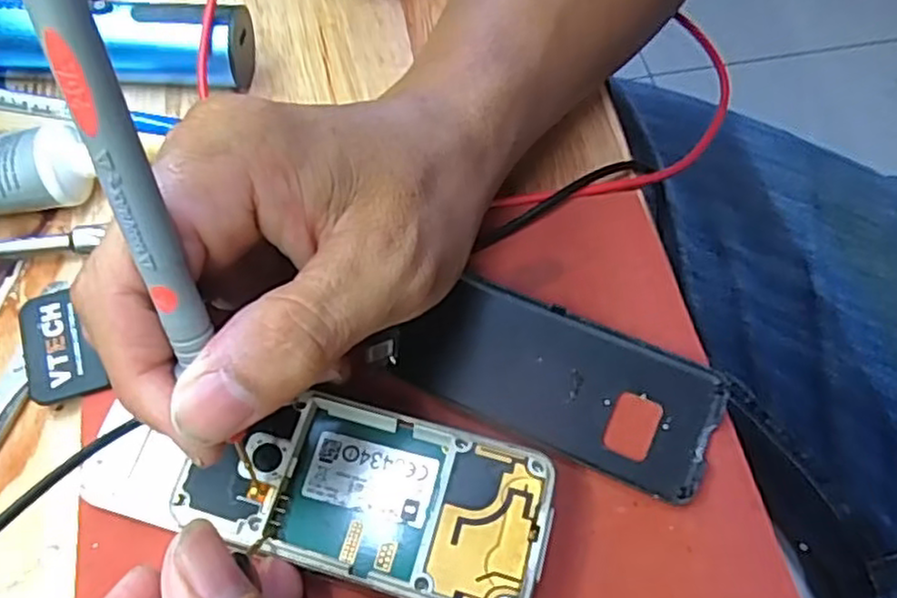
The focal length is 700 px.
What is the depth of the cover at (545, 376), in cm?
21.5
